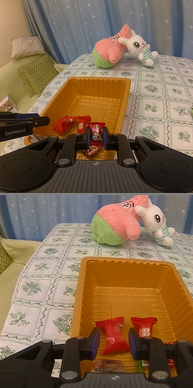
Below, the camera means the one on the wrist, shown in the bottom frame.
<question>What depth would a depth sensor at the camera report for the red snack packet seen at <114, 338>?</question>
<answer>about 23.5 cm</answer>
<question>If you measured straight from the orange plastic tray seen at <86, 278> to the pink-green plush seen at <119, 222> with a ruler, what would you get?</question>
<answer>about 25.0 cm</answer>
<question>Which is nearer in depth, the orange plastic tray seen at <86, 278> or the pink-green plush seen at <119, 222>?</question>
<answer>the orange plastic tray</answer>
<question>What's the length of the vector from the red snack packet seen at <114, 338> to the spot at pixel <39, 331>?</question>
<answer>about 14.2 cm</answer>
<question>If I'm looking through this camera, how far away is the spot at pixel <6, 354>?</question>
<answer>about 23.3 cm</answer>
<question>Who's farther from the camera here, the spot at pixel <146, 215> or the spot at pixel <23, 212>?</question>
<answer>the spot at pixel <23, 212></answer>
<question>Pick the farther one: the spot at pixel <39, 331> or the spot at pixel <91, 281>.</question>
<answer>the spot at pixel <91, 281></answer>
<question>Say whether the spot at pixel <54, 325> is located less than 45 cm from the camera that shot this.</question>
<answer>yep</answer>
